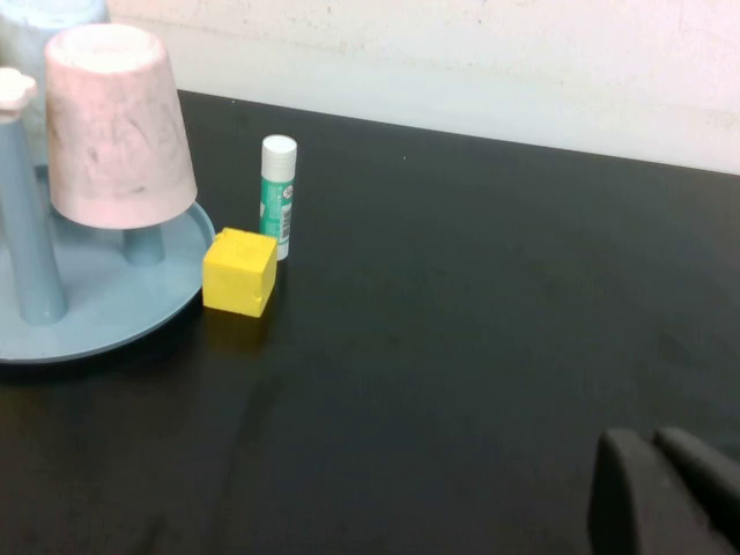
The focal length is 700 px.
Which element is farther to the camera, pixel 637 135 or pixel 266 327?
pixel 637 135

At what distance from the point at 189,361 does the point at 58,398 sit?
61 mm

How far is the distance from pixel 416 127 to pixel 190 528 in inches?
14.95

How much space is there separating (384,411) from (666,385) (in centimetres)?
16.4

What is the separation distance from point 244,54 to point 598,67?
272mm

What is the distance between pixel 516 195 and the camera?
20.22 inches

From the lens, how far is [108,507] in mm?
289

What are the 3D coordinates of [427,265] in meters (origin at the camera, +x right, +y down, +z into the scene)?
(0.042, -0.014, 0.439)

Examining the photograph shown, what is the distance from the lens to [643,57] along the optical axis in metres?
0.53

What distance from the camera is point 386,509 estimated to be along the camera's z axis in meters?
0.31

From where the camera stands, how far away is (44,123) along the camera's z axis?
0.35 metres

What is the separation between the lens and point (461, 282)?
431 millimetres

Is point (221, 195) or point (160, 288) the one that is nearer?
point (160, 288)

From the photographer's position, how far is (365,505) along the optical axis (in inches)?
12.09

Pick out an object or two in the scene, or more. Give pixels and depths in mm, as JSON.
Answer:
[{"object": "stand", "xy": [105, 313], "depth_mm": 360}]

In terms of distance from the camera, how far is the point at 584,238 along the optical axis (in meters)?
0.48

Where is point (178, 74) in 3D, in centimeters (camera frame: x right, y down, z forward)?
(-14.2, -16.7, 55.0)
